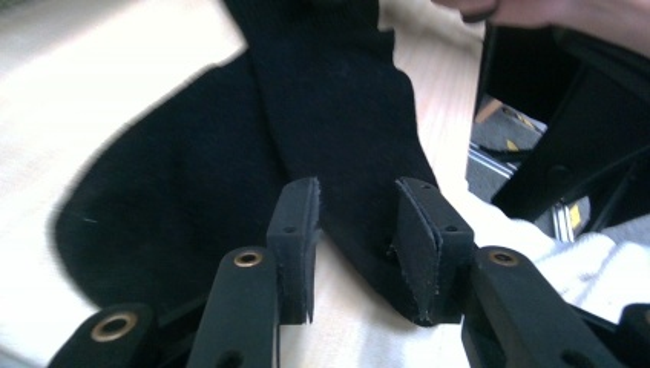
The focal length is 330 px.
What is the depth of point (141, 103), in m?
0.142
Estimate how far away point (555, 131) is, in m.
0.349
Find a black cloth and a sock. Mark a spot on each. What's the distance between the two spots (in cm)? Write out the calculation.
Black cloth: pixel (290, 115), depth ≈ 16.2 cm
Sock: pixel (338, 92), depth ≈ 18.0 cm
Gap across the image ≈ 2.9 cm
Depth gap = 18.0 - 16.2 = 1.8 cm
Total distance = √(gap across the image² + depth gap²) = √(2.9² + 1.8²) = 3.4 cm
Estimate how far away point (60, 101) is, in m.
0.129
